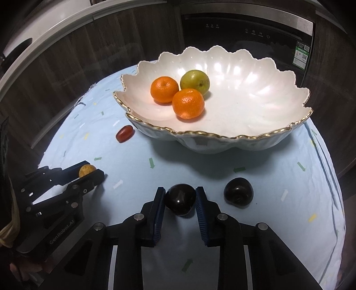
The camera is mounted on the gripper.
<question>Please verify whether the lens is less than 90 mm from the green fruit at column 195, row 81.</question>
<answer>No.</answer>
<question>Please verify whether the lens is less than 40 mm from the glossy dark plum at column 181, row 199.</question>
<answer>No.</answer>
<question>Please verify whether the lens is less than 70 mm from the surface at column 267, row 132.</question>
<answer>No.</answer>
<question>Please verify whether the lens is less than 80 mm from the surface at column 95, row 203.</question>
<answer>No.</answer>
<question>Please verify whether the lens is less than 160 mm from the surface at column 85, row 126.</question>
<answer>No.</answer>
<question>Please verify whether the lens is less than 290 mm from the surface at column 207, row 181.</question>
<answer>Yes.</answer>
